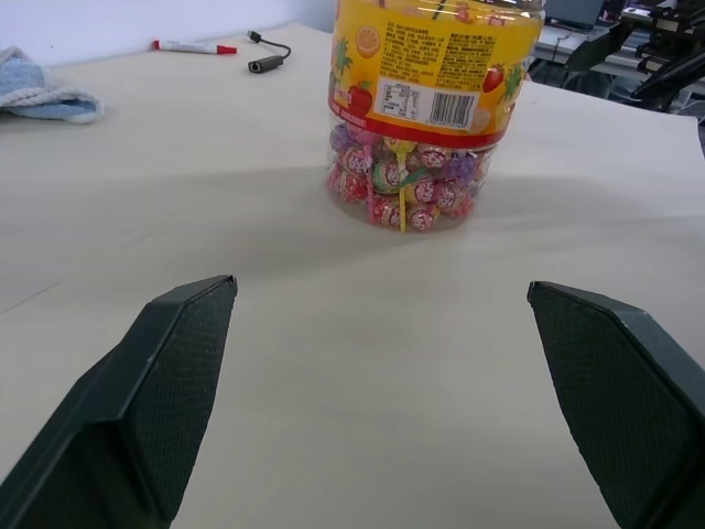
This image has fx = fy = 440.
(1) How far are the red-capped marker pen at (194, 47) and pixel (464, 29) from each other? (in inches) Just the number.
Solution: 23.1
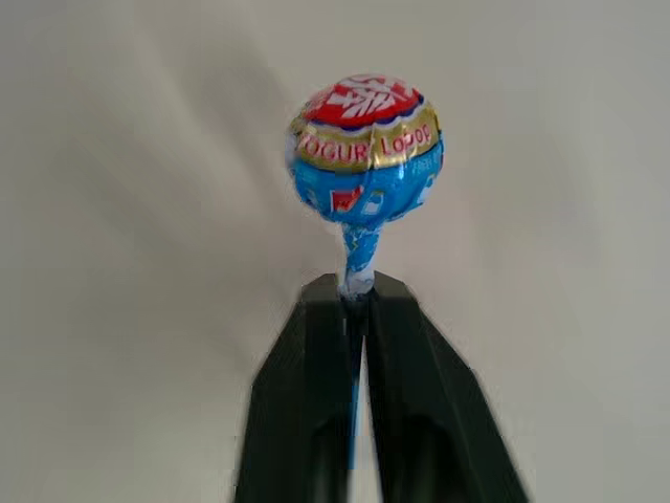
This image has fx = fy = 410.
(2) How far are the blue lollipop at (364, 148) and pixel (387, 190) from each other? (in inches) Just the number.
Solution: 0.3
